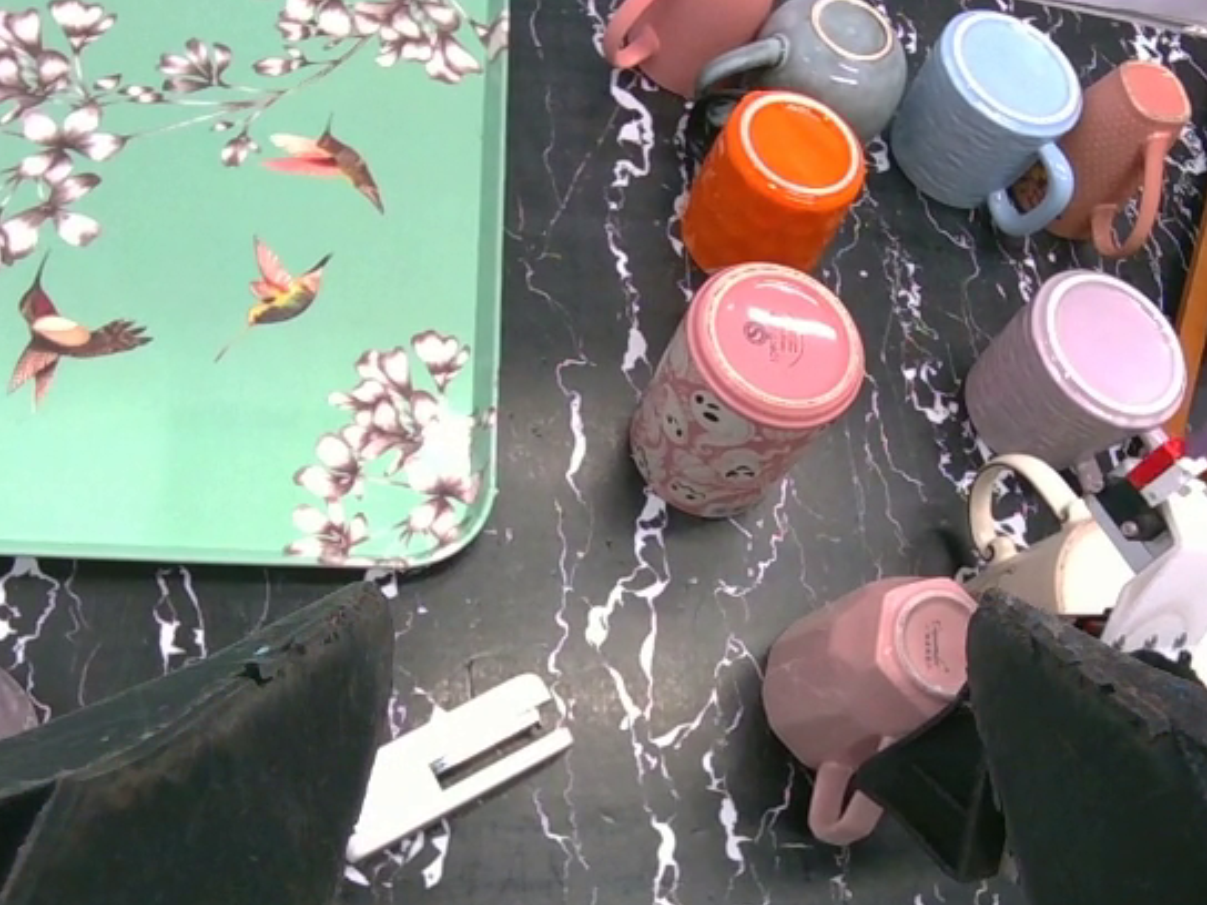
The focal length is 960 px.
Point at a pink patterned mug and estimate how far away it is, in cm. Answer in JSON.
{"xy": [759, 373], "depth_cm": 42.2}
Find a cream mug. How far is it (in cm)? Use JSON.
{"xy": [1066, 573], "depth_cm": 43.7}
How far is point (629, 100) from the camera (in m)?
0.612
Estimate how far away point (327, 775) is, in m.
0.122
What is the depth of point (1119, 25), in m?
0.801
